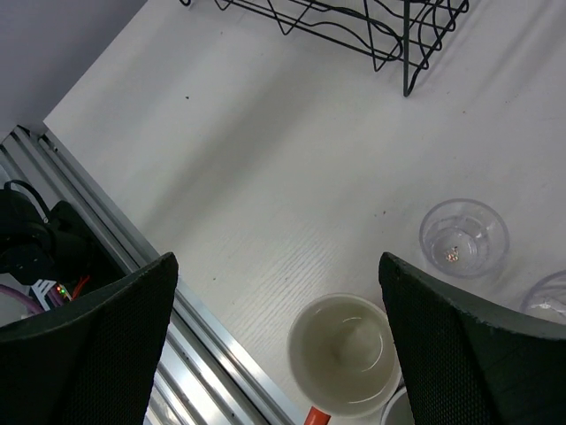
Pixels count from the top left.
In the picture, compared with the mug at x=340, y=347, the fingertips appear higher.
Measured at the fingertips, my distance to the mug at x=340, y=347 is 22.0 centimetres.
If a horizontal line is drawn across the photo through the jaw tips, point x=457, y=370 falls below it.
